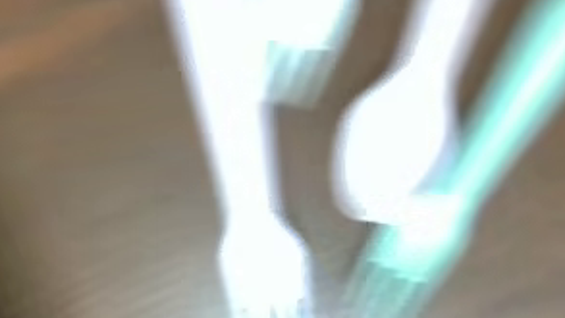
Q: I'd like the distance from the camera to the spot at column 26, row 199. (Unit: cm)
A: 25.1
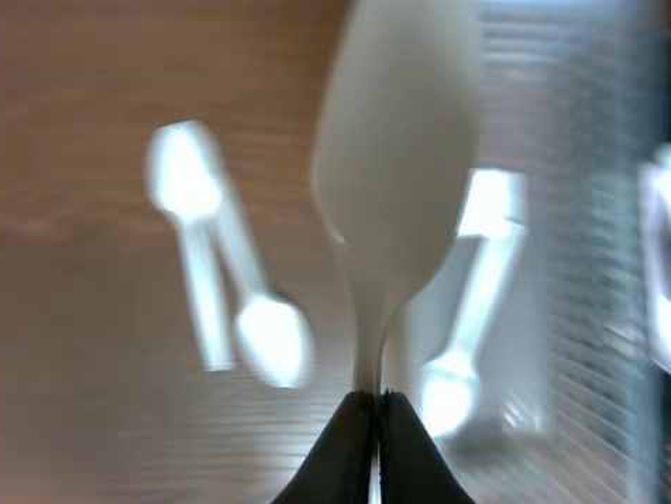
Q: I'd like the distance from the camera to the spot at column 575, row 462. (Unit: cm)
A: 33.5
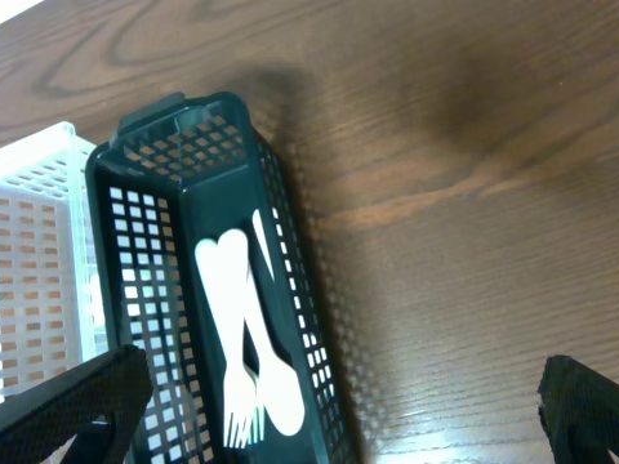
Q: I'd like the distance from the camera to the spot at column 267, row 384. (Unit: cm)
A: 30.7
